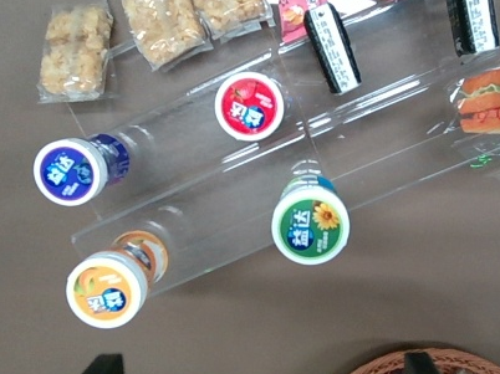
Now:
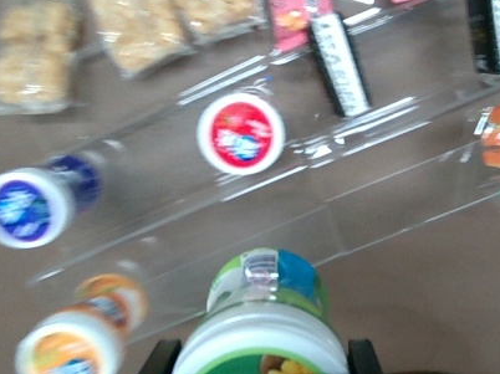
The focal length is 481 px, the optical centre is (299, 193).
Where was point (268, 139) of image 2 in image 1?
[271, 109]
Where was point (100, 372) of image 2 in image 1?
[131, 300]
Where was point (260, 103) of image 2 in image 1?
[265, 79]
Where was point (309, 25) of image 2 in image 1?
[307, 14]
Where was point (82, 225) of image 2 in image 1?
[114, 203]
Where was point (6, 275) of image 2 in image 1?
[47, 249]
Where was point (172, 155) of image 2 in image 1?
[192, 140]
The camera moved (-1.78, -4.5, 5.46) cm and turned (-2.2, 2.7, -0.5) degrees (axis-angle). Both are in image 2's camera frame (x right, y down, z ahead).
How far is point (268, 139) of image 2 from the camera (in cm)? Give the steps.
Match in image 1: (271, 109)
Lens distortion: small
Corrected for the turn = (271, 109) rotated by (2.2, -2.7, 0.5) degrees = (249, 89)
Parallax in y = 89 − 139 = -50 px
Pixels from centre = 89 − 193 = -104 px
Depth = (focal length × move down − pixels from centre × move ahead) / parallax = (481 × (-4.5) − (-104) × 5.46) / (-50) = (-2164.5 − (-567.84)) / (-50) = -1596.66 / (-50) = 31.9 cm
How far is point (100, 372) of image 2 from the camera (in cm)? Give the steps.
Match in image 1: (131, 300)
Lens distortion: small
Corrected for the turn = (131, 300) rotated by (2.2, -2.7, 0.5) degrees = (106, 281)
Parallax in y = 281 − 372 = -91 px
Pixels from centre = 281 − 193 = 88 px
Depth = (focal length × move down − pixels from centre × move ahead) / parallax = (481 × (-4.5) − 88 × 5.46) / (-91) = (-2164.5 − 480.48) / (-91) = -2644.98 / (-91) = 29.1 cm
